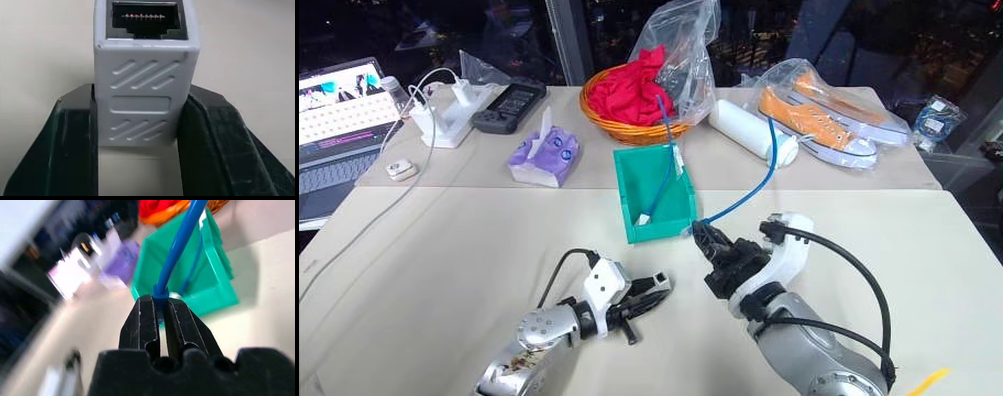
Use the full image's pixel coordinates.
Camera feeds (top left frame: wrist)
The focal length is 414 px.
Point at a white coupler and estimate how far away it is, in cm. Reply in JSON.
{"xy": [143, 65], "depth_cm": 8.2}
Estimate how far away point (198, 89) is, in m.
0.094
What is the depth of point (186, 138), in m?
0.087
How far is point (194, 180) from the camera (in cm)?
8.0
